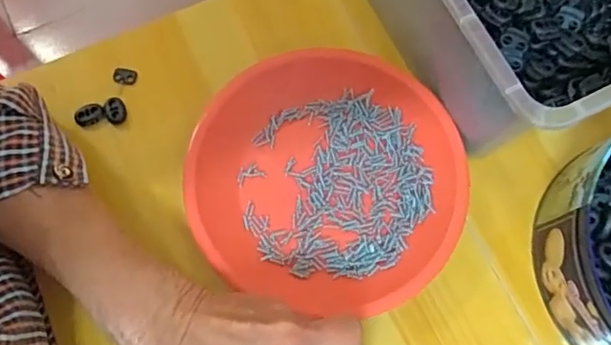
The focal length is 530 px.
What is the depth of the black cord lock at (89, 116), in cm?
41.1
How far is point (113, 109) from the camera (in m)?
0.409
